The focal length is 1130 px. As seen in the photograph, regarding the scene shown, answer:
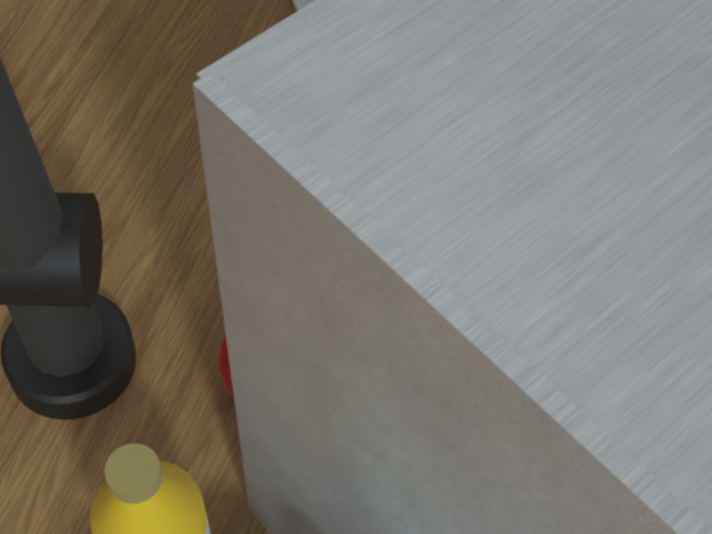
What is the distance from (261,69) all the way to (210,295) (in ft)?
1.619

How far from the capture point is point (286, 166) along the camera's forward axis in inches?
16.59

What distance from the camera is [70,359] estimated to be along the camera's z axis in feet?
2.700

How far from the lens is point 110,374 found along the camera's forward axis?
0.843m

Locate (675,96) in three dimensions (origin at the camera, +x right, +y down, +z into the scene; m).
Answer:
(0.124, -0.066, 0.446)

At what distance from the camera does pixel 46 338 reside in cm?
79.1

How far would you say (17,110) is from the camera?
23.97 inches

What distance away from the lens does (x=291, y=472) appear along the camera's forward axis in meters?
0.668

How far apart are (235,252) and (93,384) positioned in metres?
0.361

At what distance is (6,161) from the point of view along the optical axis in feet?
2.020

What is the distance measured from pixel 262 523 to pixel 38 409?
19.1 cm

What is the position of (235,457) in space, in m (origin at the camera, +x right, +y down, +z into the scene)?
(-0.090, 0.143, 0.847)

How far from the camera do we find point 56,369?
83.0 cm

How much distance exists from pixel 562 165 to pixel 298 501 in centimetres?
34.5

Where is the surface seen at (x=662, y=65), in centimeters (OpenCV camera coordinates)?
(12.2, -8.0, 45.5)

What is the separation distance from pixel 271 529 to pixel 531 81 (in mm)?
458

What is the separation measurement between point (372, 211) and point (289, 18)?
102 millimetres

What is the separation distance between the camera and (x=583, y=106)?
442 millimetres
